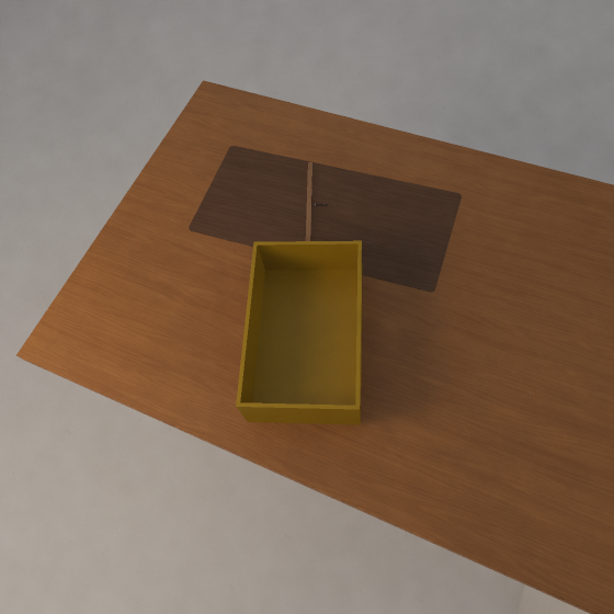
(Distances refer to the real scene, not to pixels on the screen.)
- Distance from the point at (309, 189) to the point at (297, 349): 35 cm
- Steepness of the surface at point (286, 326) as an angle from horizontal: 0 deg
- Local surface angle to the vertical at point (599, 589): 90 deg
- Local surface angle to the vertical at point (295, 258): 0 deg
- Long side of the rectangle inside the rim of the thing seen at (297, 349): 29 cm
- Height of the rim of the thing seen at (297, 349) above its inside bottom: 9 cm
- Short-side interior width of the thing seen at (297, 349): 18 cm
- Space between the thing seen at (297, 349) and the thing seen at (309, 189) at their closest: 5 cm
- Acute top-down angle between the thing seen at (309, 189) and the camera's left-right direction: 88 deg
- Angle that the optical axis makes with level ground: 63 deg
